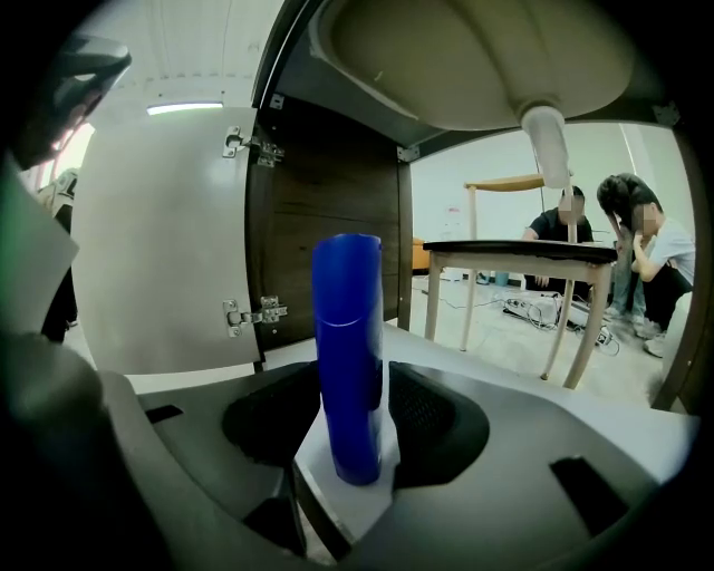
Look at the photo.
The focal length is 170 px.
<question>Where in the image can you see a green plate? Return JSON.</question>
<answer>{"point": null}</answer>
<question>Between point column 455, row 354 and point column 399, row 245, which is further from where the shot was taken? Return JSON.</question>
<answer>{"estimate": "point column 399, row 245"}</answer>
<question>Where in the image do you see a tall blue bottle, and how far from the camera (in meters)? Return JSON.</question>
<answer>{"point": [348, 347], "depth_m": 0.077}</answer>
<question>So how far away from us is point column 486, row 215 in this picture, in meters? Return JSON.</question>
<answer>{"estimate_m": 2.029}</answer>
